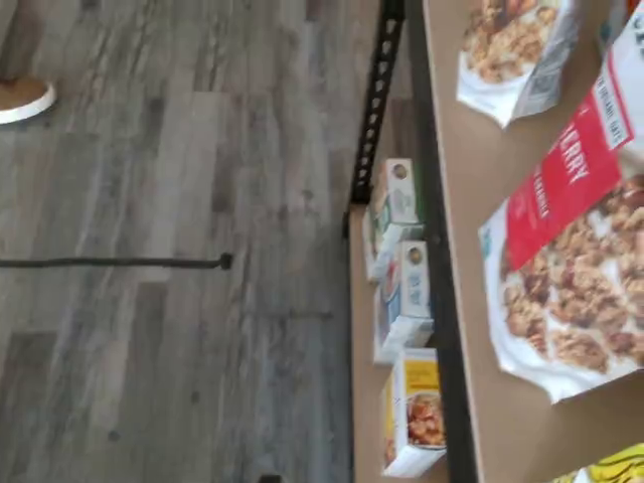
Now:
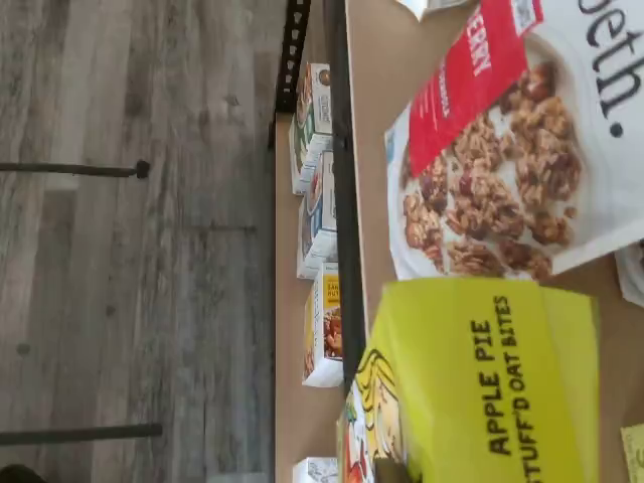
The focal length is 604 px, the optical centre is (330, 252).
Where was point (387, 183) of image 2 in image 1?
[485, 276]
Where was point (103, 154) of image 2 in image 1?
[191, 248]
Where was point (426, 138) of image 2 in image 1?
[524, 236]
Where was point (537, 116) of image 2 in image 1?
[635, 220]
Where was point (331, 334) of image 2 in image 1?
[414, 421]
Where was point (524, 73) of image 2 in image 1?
[620, 183]
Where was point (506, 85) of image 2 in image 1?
[603, 192]
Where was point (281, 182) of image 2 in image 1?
[355, 270]
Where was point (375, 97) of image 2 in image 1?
[467, 197]
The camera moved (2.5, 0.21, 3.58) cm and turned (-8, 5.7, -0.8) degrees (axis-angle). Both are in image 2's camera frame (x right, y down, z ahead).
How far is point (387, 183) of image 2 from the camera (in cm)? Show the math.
Match in image 1: (485, 276)
Lens distortion: small
Without the rotation = (485, 276) rotated by (8, -5.7, 0.8) degrees = (423, 193)
Parallax in x = 423 - 387 = 36 px
Pixels from centre = 423 - 330 = 93 px
Depth = (focal length * move right - pixels from centre * move ahead) / parallax = (604 * 2.5 - 93 * 3.58) / 36 = (1510 - 332.94) / 36 = 1177.06 / 36 = 32.7 cm
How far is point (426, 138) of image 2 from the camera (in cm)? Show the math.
Match in image 1: (524, 236)
Lens distortion: small
Without the rotation = (524, 236) rotated by (8, -5.7, 0.8) degrees = (462, 155)
Parallax in x = 462 - 426 = 36 px
Pixels from centre = 462 - 330 = 132 px
Depth = (focal length * move right - pixels from centre * move ahead) / parallax = (604 * 2.5 - 132 * 3.58) / 36 = (1510 - 472.56) / 36 = 1037.44 / 36 = 28.8 cm
